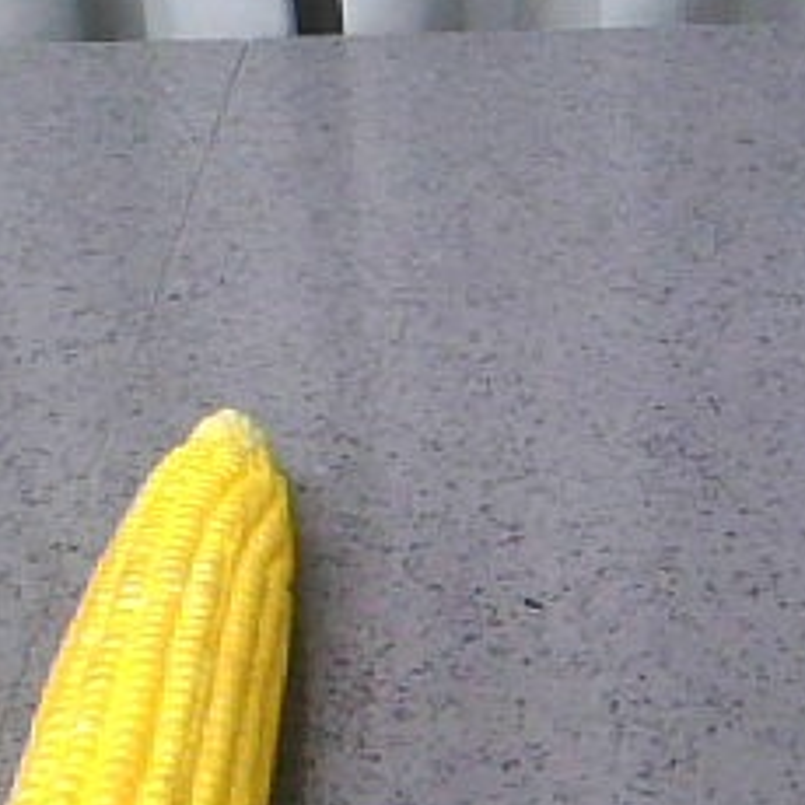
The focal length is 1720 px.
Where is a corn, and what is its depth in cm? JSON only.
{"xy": [155, 740], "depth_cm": 33.6}
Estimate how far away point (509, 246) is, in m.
0.585
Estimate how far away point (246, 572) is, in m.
0.387
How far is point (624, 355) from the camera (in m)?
0.523
